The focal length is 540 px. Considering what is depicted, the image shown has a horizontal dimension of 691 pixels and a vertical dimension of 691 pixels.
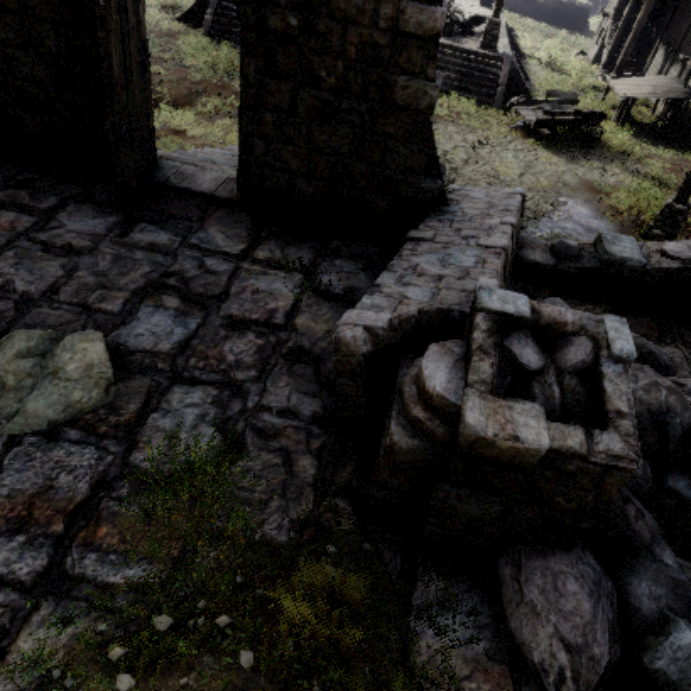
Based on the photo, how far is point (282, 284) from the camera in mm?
7641

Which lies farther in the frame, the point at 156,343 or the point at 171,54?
the point at 171,54

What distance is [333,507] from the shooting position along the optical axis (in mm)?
5355

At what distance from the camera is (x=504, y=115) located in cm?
1893

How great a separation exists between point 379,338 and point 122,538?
8.95 feet

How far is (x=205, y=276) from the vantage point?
7.54m

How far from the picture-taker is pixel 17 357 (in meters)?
5.92

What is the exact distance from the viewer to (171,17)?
2140 centimetres

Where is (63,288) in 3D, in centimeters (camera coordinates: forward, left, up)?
(701, 343, 78)

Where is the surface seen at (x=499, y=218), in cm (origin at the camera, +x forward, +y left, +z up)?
(758, -228, 189)

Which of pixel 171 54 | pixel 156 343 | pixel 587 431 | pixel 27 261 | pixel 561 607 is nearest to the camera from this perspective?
pixel 587 431

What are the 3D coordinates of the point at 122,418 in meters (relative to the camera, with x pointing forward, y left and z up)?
(5.81, 2.19, -0.66)

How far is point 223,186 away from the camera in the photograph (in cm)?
909

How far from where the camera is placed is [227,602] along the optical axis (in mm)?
4496

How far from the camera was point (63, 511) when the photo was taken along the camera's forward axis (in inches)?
202

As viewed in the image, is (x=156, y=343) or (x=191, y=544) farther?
(x=156, y=343)

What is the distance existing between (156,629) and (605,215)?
1455cm

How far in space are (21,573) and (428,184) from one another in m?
6.45

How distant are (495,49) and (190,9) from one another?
1243 cm

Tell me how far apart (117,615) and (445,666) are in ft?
8.25

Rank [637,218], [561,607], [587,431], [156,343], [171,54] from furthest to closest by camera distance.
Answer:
[171,54], [637,218], [156,343], [561,607], [587,431]

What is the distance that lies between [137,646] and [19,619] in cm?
90
